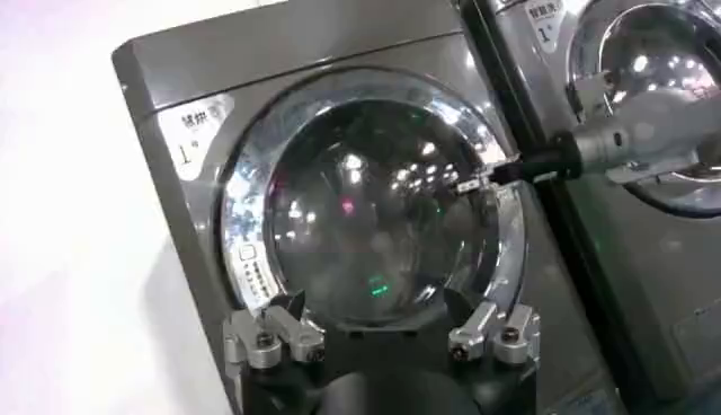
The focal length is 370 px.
the depth at point [539, 118]?
(A) 110.3 cm
(B) 78.6 cm
(C) 56.0 cm
(B)
How much distance lies between point [141, 108] and point [539, 118], point to point?
(A) 76.2 cm
(B) 40.9 cm
(C) 141.7 cm
(A)
Can you tell if point [661, 140] is more than 70 cm away from the camera?
(A) Yes
(B) No
(B)
Find the depth of point [254, 291].
(A) 221.4 cm
(B) 431.7 cm
(C) 113.5 cm
(D) 58.2 cm
(D)
Where along the depth axis is point [595, 258], counting from the camera?
(A) 17.7 cm
(B) 75.9 cm
(C) 28.8 cm
(D) 46.8 cm
(B)
Which one is more in the foreground, point [579, 146] or point [141, 108]?
(A) point [579, 146]
(B) point [141, 108]
(A)
what is distance between point [254, 291] and point [446, 156]
(A) 28.2 cm
(B) 41.6 cm
(B)
Camera-to-point [446, 156] range?
(A) 126.3 cm
(B) 229.1 cm
(C) 69.6 cm
(D) 415.7 cm
(C)
